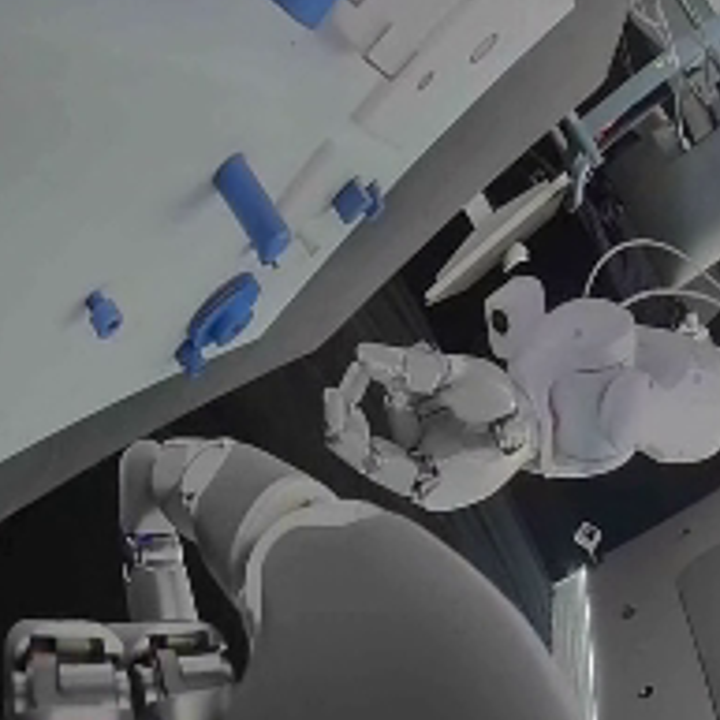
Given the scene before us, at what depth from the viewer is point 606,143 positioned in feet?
5.120

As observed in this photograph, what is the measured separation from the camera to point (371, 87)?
0.266 m

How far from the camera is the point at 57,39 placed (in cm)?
10.4

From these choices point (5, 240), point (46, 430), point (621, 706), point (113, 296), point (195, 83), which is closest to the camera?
point (5, 240)

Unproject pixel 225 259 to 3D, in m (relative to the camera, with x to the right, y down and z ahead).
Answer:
(-0.077, -0.050, 0.296)

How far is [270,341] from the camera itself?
599 millimetres

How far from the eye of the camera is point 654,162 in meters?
1.499

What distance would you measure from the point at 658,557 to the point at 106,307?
3.182m

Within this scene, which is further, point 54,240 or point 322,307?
point 322,307

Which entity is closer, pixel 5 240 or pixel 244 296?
pixel 5 240

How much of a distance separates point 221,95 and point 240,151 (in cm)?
3.8

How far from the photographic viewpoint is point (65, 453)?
13.29 inches

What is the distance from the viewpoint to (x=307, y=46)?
194 mm

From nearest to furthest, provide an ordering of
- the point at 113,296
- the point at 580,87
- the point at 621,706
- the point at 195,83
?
the point at 195,83 → the point at 113,296 → the point at 580,87 → the point at 621,706

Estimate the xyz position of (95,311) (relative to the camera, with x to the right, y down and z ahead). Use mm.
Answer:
(-104, -21, 188)

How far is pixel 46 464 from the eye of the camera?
1.047 ft

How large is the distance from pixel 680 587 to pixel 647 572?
0.281 metres

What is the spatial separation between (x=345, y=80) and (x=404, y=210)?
33.9cm

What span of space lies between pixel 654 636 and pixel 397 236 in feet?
8.167

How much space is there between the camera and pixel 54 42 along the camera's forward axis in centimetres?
10.4

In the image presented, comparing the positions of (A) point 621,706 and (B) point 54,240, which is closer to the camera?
(B) point 54,240

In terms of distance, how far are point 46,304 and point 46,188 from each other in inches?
2.11

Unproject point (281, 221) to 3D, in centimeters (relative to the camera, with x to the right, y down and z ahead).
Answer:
(-3.0, -4.5, 20.5)
